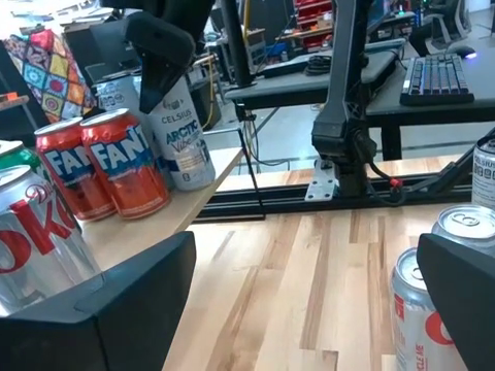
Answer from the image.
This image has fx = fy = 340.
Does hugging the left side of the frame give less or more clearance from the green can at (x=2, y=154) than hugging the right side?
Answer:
less
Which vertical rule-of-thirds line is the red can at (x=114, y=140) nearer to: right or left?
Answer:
left
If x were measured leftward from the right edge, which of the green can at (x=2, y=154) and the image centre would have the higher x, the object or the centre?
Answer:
the object
